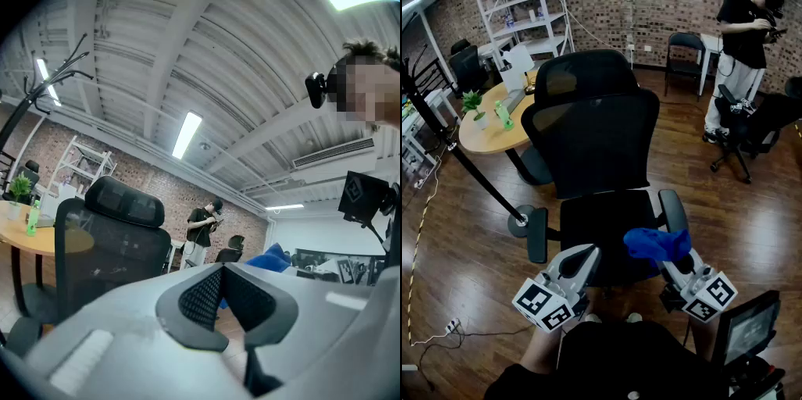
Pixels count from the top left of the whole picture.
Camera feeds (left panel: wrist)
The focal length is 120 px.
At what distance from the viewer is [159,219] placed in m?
0.567

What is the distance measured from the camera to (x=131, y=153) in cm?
265.0

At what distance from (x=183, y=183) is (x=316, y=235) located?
4.239 meters

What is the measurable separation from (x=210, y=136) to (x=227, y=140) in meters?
0.355

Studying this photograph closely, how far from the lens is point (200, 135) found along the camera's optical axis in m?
1.931

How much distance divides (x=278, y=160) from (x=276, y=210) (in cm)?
181.6

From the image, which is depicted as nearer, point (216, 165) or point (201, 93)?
point (201, 93)

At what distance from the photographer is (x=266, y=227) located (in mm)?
4337

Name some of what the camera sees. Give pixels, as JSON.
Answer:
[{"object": "chair", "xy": [110, 251]}]

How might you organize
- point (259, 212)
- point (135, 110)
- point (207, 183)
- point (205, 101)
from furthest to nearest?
point (259, 212) > point (207, 183) > point (135, 110) > point (205, 101)

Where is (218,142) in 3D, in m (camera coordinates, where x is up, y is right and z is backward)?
(1.194, 0.355, -2.289)

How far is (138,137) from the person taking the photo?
7.741 feet

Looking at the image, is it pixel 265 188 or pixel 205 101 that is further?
pixel 265 188

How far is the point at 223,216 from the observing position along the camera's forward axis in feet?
11.656

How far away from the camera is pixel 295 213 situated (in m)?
3.143

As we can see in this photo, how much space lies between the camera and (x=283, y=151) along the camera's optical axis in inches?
69.93

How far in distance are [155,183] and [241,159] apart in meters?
2.096

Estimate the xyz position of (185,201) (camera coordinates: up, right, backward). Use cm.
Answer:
(-5.2, -38.2, -313.0)
